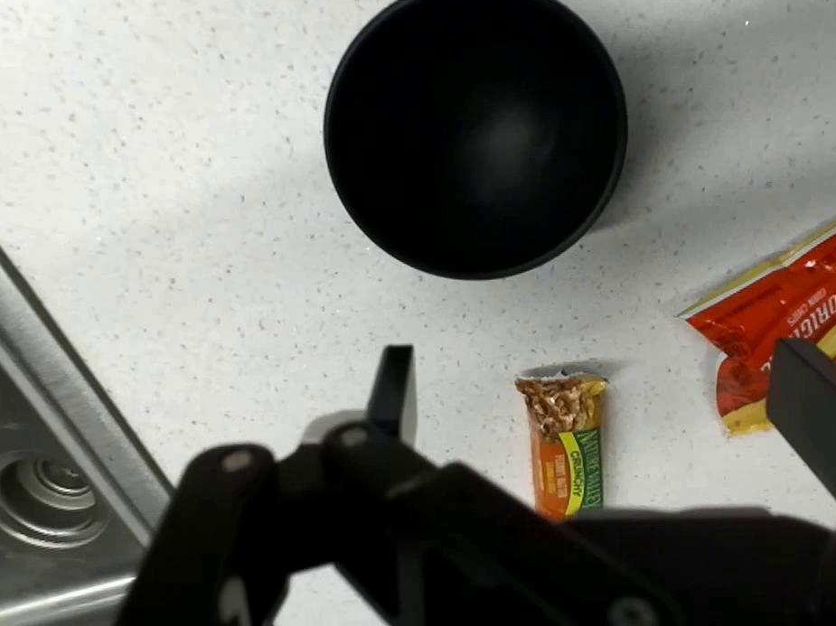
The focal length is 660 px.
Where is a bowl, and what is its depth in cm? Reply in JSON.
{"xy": [476, 127], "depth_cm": 31.9}
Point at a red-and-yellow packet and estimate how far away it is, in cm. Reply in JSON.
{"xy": [821, 294], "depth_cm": 33.0}
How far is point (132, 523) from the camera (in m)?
0.438
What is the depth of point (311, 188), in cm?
33.6
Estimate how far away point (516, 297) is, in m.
0.367
